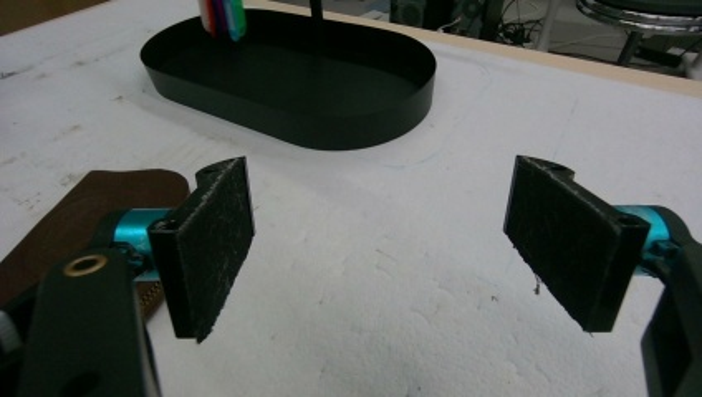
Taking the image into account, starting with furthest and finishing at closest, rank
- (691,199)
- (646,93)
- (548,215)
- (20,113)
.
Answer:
1. (20,113)
2. (646,93)
3. (691,199)
4. (548,215)

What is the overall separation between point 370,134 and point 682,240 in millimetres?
200

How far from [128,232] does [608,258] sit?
0.101 m

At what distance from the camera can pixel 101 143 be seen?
29.2 centimetres

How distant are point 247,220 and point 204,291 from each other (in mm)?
32

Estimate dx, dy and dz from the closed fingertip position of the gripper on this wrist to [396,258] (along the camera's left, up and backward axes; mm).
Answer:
(-16, -27, -85)

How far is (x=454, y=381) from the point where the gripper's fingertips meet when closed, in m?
0.090

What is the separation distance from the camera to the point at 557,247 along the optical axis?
88 mm

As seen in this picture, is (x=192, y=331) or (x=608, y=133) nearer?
(x=192, y=331)

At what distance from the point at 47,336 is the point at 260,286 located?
0.144 m

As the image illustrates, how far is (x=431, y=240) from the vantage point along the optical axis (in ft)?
0.673

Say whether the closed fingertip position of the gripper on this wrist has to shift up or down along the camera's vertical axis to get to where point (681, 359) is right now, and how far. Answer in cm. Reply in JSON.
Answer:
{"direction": "down", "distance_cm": 2.1}

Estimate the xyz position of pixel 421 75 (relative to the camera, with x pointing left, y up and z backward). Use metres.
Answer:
(-0.063, 0.109, -0.320)

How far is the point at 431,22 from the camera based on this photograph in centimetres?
149.6

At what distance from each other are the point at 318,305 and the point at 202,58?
329mm

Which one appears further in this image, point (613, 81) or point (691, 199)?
point (613, 81)

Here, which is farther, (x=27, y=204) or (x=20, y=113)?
(x=20, y=113)

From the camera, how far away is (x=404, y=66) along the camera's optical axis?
34.1cm

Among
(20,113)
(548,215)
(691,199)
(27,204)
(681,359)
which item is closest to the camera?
(681,359)

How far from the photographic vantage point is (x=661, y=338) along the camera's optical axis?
0.068 metres

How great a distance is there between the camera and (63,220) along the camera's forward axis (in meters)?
0.194

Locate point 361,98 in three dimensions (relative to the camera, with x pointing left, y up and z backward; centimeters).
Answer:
(-1.0, 8.7, -31.4)

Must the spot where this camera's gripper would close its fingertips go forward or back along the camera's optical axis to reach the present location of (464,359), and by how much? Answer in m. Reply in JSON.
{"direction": "forward", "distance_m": 0.046}

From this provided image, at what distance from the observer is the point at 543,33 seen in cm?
153.8

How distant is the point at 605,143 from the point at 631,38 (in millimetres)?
899

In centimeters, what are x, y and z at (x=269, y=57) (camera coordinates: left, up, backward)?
(8.7, 15.1, -38.3)

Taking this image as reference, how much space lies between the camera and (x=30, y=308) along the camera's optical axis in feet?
0.206
